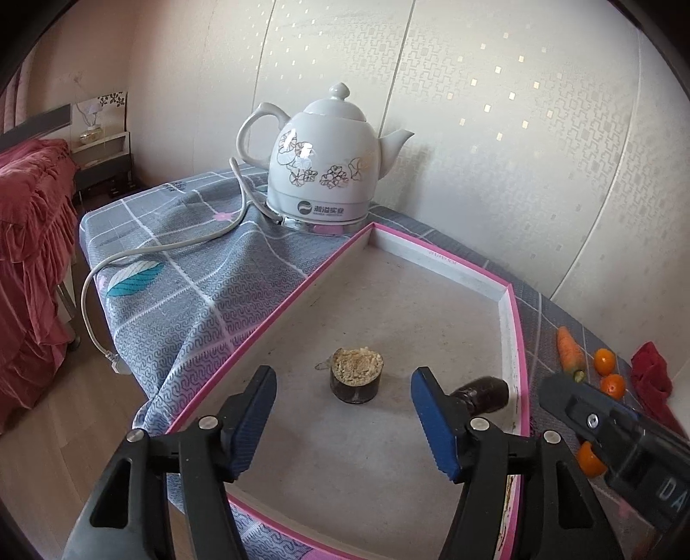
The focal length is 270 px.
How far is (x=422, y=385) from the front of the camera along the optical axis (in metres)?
0.103

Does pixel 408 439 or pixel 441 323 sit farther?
pixel 441 323

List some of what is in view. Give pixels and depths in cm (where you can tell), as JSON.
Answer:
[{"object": "red cloth", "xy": [650, 379]}, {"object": "white flowered kettle", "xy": [323, 172], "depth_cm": 27.6}]

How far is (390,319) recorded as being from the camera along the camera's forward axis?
0.229 m

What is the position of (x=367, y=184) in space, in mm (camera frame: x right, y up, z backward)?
(31, 146, -310)

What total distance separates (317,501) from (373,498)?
0.031 metres

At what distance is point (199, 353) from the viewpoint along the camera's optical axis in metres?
0.141

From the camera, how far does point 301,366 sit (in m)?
0.176

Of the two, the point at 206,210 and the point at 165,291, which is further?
the point at 206,210

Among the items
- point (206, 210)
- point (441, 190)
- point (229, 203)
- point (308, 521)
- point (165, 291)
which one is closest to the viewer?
point (308, 521)

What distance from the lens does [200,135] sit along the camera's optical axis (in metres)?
0.717

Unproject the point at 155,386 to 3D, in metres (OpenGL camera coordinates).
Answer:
(-0.121, -0.055, -0.133)

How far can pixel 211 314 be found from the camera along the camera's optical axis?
0.527 ft

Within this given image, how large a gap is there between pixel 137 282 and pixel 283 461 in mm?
207

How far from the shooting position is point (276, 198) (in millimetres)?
316

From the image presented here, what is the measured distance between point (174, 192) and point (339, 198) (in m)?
0.306

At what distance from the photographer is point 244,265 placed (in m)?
0.207

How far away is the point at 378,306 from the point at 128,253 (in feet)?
0.889
